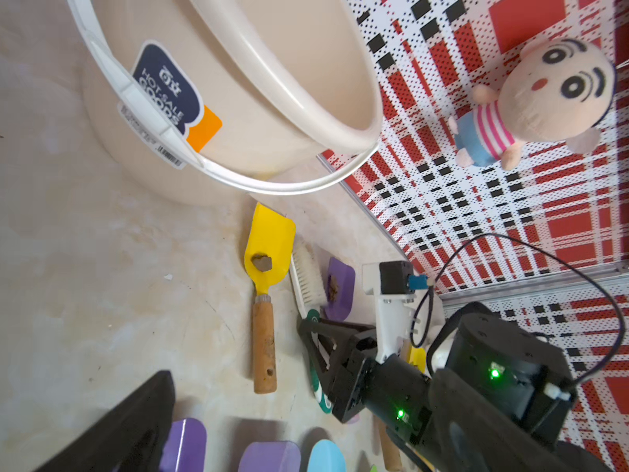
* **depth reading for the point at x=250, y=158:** 0.175 m
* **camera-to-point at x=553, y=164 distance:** 0.524 m
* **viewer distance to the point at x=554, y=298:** 0.760 m
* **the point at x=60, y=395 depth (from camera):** 0.160 m
